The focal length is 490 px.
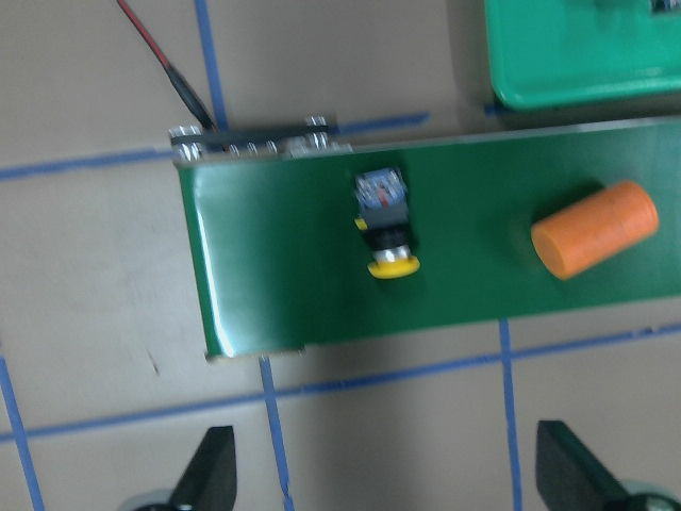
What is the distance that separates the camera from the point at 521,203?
0.398 meters

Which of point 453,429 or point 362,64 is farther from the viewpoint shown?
point 453,429

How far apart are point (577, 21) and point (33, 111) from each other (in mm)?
480

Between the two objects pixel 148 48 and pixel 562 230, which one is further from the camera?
pixel 148 48

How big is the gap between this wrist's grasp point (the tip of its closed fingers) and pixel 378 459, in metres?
0.373

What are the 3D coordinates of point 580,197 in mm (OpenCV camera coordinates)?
(193, -49, 402)

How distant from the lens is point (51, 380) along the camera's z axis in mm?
458

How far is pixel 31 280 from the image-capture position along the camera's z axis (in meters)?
0.440

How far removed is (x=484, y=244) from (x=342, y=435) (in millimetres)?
241

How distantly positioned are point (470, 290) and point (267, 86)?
0.805ft

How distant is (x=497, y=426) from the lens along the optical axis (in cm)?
50.7

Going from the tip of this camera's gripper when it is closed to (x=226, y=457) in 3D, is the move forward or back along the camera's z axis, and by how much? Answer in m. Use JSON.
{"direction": "back", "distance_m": 0.025}

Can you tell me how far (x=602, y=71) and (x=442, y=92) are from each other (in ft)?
0.494

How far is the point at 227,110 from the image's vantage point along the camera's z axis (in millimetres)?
429

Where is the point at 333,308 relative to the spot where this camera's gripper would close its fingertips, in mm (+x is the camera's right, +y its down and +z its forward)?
(-20, -17, 234)

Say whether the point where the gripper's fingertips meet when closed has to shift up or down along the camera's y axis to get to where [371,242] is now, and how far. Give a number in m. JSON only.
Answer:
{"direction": "up", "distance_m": 0.069}

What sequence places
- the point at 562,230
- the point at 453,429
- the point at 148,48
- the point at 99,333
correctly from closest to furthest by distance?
the point at 562,230, the point at 148,48, the point at 99,333, the point at 453,429

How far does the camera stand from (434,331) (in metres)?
0.483

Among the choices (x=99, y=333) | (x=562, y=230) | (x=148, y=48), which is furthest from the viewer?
(x=99, y=333)

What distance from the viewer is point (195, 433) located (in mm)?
480

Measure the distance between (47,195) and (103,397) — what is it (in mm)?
192

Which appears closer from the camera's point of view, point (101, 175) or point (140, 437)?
point (101, 175)

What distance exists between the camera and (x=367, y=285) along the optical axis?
394 millimetres

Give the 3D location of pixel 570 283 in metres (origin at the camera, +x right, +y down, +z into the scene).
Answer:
(0.189, 0.022, 0.411)

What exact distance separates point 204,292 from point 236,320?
0.110 ft

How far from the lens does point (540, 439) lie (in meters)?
0.141

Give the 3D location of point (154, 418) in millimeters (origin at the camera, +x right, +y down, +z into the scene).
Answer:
(-181, 155, 474)
